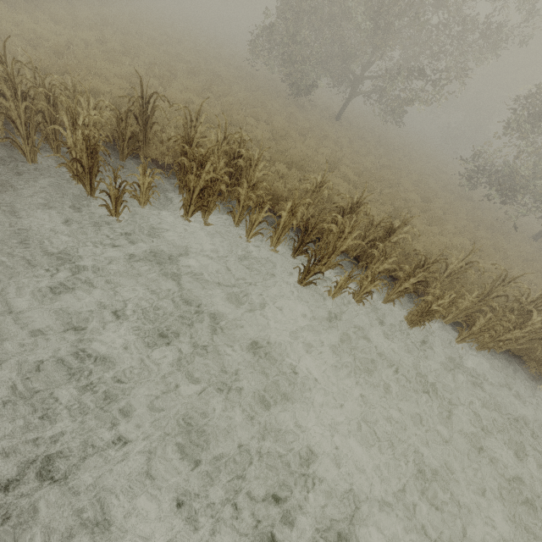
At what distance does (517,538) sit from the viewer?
4.41 meters

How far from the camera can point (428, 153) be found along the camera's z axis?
1178 inches

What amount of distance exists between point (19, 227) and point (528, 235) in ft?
86.7

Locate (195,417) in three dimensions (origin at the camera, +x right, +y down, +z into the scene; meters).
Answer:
(-1.07, 2.07, 3.83)

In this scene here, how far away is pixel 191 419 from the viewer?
3.79 m

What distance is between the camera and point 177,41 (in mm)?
20062

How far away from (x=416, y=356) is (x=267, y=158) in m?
8.30

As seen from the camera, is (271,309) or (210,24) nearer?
(271,309)

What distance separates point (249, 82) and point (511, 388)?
22.6 m

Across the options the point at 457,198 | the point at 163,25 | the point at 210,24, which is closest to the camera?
the point at 457,198

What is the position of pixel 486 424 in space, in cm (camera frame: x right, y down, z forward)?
(459, 327, 577)

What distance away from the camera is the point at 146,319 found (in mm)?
4500

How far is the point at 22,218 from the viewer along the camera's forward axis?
4867 mm

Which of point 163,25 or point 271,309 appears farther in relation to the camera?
point 163,25

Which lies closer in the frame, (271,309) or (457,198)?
(271,309)

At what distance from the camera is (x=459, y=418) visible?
18.4ft

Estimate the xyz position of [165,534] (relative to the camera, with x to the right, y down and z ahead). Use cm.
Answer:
(-114, 286, 294)

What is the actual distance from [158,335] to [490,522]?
6.21 m

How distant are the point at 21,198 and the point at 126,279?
2656 millimetres

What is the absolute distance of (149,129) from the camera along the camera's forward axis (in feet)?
23.7

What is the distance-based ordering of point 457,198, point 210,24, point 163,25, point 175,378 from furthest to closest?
point 210,24, point 163,25, point 457,198, point 175,378

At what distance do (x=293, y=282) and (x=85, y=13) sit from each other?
19.9m
